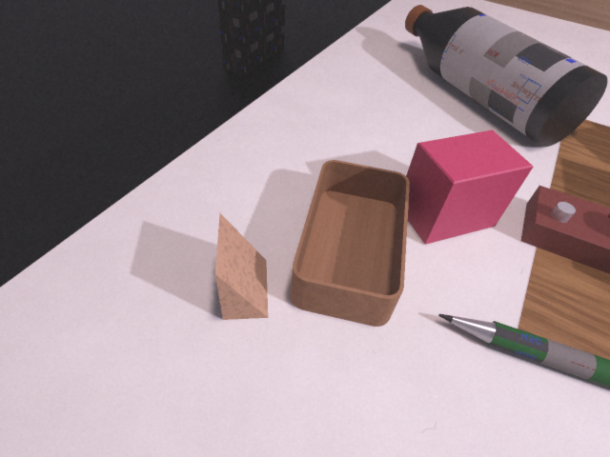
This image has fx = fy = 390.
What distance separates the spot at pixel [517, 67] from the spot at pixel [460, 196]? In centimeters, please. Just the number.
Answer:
17.7
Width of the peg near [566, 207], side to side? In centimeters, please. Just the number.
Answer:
1.1
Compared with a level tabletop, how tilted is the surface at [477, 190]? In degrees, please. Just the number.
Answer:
90
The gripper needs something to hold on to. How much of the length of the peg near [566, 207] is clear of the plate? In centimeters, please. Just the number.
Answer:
0.9
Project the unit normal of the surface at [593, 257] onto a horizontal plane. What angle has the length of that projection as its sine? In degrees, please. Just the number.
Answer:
90
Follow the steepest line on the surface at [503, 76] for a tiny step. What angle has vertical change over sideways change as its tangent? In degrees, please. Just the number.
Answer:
70
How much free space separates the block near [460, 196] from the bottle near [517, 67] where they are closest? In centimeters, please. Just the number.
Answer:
8.8
